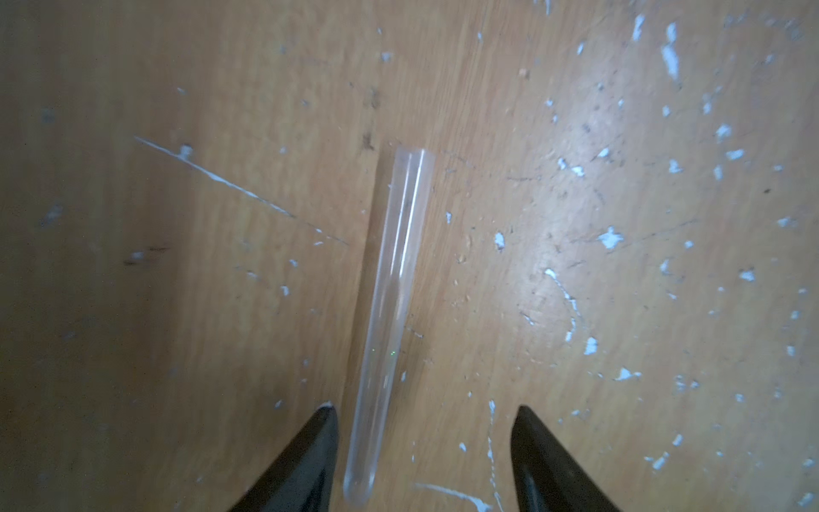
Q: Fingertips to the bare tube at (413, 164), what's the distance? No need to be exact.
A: Approx. 0.09 m
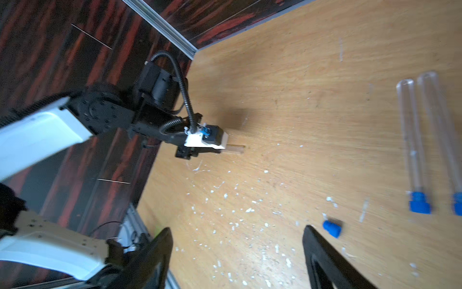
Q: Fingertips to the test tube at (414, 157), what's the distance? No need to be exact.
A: Approx. 0.24 m
